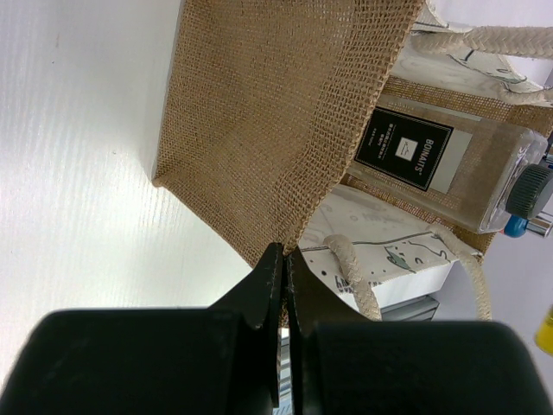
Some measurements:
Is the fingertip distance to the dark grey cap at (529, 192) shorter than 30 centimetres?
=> Yes
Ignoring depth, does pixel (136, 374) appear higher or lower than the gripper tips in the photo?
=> Lower
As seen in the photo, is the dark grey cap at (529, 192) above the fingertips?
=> Yes
